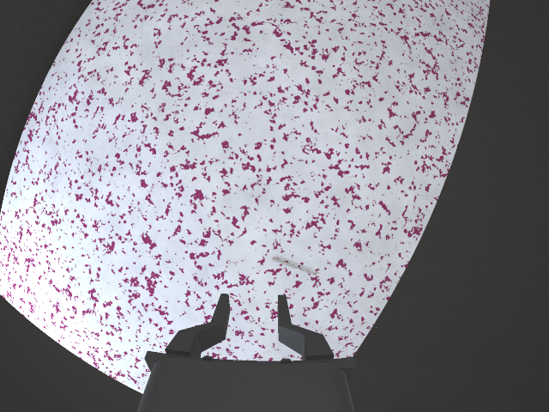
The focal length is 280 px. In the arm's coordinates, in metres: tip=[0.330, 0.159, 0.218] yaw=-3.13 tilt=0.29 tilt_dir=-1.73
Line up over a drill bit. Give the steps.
Drill bit: pixel (292, 265)
Going straight down, the gripper lands at: (254, 232)
Offset right in the image ≈ 0.056 m
Offset up in the image ≈ -0.052 m
Image right, in the arm's axes = (cos(yaw), sin(yaw)) = (cos(-3.13), sin(-3.13)) = (-1.000, -0.012)
Image up, in the arm's axes = (-sin(yaw), cos(yaw)) = (0.012, -1.000)
Move = offset right * image right + offset up * image up = 0.056 * (-1.000, -0.012) + (-0.052) * (0.012, -1.000) = (-0.057, 0.051) m
New position = tip + move = (0.330, 0.159) + (-0.057, 0.051) = (0.273, 0.210) m
Distance to move = sqrt((-0.057)^2 + 0.051^2) = 0.076 m
Lined up before moving (within 0.02 m)? 0.076 >= 0.02, so no
